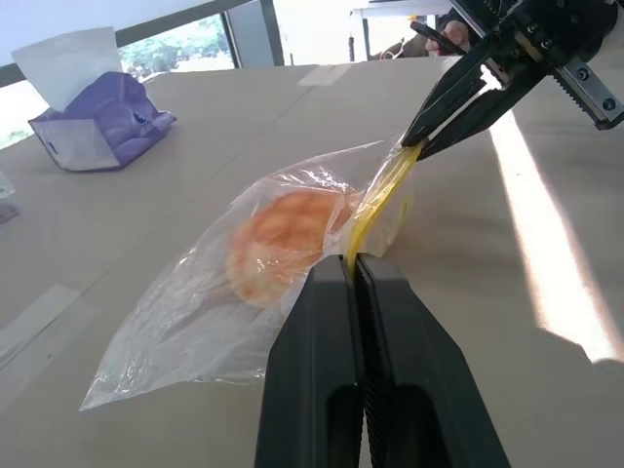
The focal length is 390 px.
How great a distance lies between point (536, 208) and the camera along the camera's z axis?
24.0 centimetres

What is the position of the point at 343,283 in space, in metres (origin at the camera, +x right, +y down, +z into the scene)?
(0.007, 0.009, 0.080)

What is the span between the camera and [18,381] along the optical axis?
0.665ft

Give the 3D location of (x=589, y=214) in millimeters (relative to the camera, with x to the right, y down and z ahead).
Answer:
(166, -14, 228)

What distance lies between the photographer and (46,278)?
10.82 inches

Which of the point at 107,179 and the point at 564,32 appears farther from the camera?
the point at 107,179

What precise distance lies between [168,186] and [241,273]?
19.0 centimetres

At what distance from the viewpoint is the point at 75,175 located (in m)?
0.419

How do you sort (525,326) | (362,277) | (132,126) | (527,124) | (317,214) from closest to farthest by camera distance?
1. (362,277)
2. (525,326)
3. (317,214)
4. (527,124)
5. (132,126)

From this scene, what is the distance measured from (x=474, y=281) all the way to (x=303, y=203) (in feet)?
0.338

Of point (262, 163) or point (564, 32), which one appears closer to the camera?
point (564, 32)

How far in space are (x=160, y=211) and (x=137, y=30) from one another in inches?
27.46

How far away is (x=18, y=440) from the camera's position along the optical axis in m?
0.174

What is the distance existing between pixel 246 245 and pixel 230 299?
0.101 ft

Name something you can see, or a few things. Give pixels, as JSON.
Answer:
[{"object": "clear plastic bag", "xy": [209, 311]}]

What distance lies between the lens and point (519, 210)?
0.242 meters

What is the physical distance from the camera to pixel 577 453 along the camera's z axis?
0.441ft

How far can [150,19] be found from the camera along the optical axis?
0.840 metres
